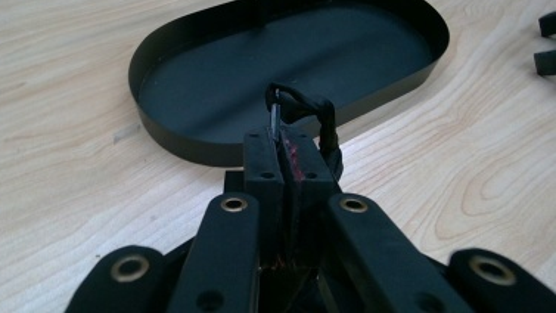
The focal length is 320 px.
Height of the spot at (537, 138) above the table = 0.0 centimeters
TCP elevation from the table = 10.4 centimeters
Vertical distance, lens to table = 19.9 centimeters
